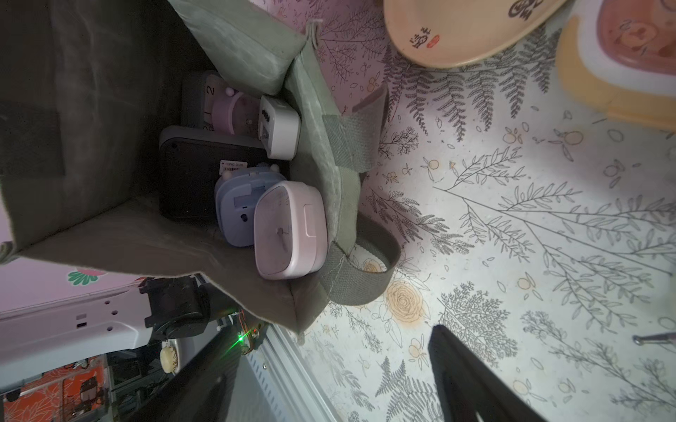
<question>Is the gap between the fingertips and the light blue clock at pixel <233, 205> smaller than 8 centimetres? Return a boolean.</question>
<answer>False</answer>
